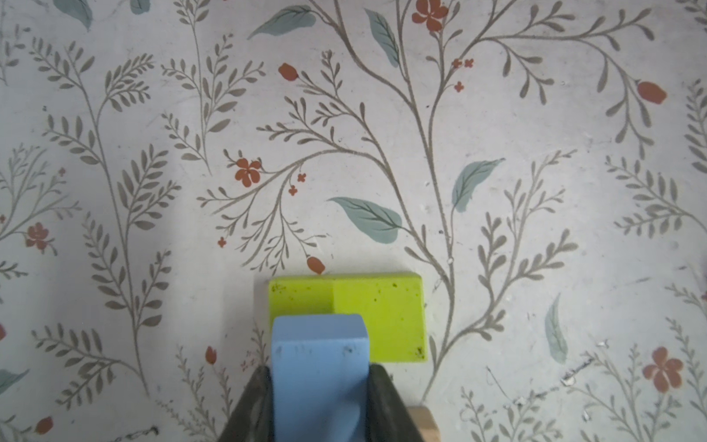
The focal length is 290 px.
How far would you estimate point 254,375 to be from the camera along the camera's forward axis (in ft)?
0.29

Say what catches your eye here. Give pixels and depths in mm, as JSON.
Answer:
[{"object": "lime block", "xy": [375, 314], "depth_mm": 114}, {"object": "blue block", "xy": [318, 387], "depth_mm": 84}]

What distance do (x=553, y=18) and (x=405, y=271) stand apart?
0.12m

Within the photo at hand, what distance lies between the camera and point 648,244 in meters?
0.13

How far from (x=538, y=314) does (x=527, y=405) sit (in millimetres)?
34

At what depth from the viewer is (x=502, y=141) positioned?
0.13 m

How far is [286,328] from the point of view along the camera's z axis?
88mm

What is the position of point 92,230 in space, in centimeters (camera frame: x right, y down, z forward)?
(-12.9, 0.5, 13.3)

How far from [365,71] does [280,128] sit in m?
0.05

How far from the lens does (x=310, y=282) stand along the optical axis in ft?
0.38

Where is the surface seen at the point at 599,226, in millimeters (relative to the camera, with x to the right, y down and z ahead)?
(98, 2, 130)

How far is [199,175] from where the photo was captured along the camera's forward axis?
0.439 feet

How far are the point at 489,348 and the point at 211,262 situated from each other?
125 millimetres

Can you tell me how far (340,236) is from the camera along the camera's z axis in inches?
5.17

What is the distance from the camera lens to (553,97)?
13.3 cm
